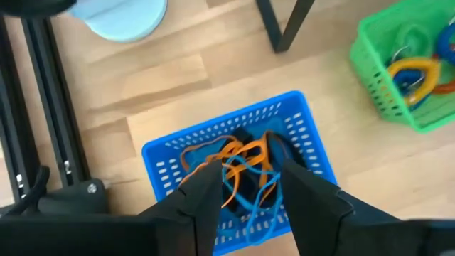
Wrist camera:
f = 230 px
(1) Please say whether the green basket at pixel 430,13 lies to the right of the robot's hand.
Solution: yes
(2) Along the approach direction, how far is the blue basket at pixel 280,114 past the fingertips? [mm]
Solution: 142 mm more.
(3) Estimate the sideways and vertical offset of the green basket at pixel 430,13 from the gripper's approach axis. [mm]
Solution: It's 208 mm right and 90 mm up in the gripper's frame.
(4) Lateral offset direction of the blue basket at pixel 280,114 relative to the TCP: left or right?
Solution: I'd say right.
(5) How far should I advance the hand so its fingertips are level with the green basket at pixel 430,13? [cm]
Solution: Approx. 18.2 cm.
